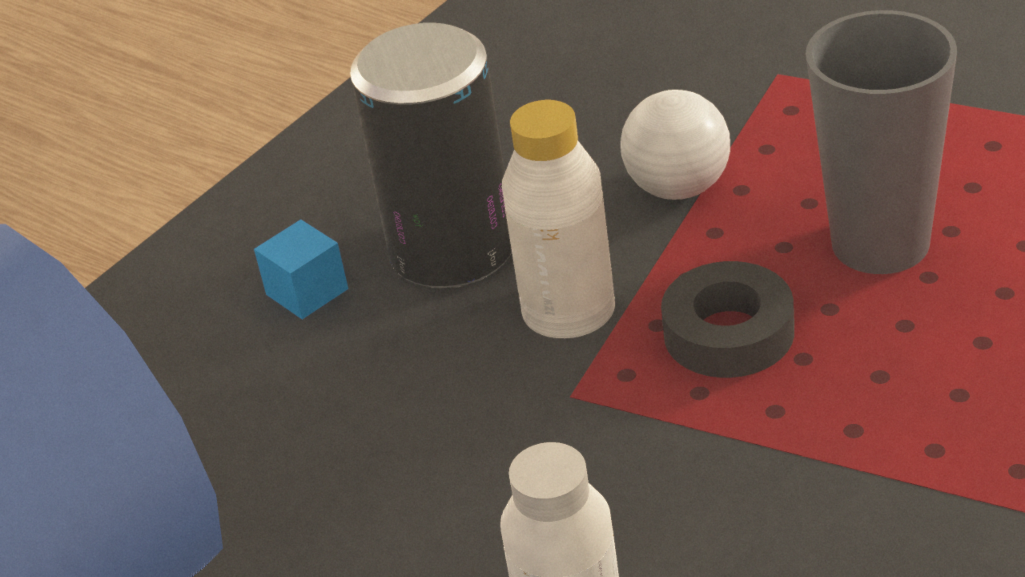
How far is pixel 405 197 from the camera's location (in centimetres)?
93.8

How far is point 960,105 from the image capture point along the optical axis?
1041 mm

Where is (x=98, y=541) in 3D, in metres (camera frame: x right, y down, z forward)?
(-0.081, 0.049, 0.374)

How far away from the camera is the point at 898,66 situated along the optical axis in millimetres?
925

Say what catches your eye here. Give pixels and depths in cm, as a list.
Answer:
- bottle (556, 518): 73.8 cm

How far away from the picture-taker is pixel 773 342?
896 millimetres

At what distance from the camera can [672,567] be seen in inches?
32.19

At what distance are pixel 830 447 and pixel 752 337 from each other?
6.6 centimetres

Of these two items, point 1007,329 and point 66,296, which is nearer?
point 66,296

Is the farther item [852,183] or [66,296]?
[852,183]

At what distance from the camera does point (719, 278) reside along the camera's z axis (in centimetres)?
92.7

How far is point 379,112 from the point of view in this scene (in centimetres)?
90.9

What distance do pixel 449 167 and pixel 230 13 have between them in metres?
1.833

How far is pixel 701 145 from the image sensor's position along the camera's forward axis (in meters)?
0.972

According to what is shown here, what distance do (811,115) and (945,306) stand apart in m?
0.172

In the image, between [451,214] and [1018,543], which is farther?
[451,214]

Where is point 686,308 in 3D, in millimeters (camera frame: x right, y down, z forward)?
(83, 10, 913)

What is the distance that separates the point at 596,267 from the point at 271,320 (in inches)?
6.85
